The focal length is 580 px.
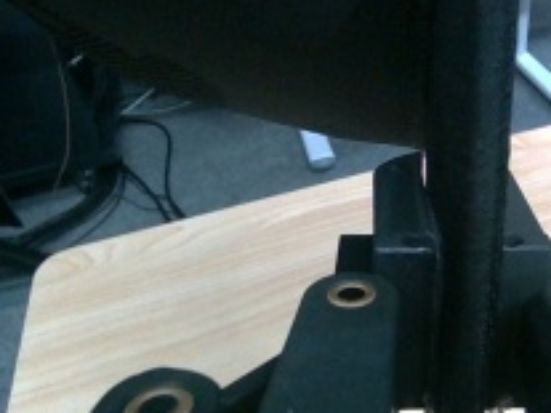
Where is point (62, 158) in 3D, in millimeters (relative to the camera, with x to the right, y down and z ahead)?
(-515, -121, 1546)

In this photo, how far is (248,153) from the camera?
5.407 ft

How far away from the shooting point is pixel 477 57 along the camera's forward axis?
0.06 meters

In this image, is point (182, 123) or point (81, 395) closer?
point (81, 395)

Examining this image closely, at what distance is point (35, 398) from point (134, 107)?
5.352 feet

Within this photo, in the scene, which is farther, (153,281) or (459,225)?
(153,281)

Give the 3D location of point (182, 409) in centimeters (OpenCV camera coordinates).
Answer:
(-0.9, 2.1, 6.2)

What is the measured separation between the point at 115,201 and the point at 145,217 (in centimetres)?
12.1

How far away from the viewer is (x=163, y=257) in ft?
1.61

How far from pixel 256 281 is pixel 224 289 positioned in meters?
0.02

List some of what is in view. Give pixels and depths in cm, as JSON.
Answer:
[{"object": "cap", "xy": [472, 131], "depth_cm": 6.4}]

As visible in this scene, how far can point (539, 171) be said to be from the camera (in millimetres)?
477

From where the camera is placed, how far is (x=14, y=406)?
1.337 ft

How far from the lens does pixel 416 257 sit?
0.08 metres

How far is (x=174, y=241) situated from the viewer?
0.50m

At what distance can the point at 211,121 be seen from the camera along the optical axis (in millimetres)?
1818

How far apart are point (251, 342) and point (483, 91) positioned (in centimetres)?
36.2

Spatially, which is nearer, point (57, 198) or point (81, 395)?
point (81, 395)
